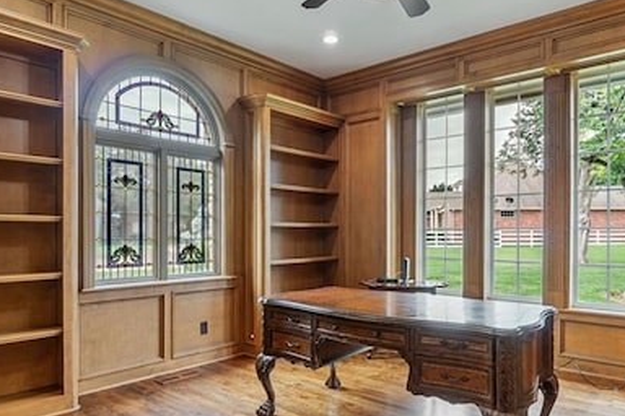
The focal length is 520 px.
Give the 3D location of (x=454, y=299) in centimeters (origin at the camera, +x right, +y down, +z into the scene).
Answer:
(91, 59, 322)

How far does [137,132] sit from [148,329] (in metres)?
1.63

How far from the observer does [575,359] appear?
13.4ft

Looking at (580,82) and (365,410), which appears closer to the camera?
(365,410)

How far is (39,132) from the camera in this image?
12.4ft

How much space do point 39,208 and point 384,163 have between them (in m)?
3.17

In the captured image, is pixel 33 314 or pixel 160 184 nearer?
pixel 33 314

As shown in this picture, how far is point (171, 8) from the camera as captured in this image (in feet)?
14.4

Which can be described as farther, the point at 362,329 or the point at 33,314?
the point at 33,314

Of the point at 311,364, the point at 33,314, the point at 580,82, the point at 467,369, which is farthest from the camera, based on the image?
the point at 580,82

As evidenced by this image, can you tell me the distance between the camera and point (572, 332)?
4.14 metres

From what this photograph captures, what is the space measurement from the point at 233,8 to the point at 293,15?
0.48 m

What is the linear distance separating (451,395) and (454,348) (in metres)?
0.24

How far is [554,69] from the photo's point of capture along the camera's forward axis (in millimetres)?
4330

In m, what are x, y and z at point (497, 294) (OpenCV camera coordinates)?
(1.76, 0.83, 4.79)

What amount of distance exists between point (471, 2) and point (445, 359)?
2.90 m

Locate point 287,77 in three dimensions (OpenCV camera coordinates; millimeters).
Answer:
(-256, -1384, 5703)

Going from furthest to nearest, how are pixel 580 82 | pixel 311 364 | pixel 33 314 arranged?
pixel 580 82
pixel 33 314
pixel 311 364

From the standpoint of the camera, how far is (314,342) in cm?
308

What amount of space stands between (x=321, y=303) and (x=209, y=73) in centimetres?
274

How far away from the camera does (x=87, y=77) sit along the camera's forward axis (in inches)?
162

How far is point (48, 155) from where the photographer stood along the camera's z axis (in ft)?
12.4

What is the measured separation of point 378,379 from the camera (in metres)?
4.21
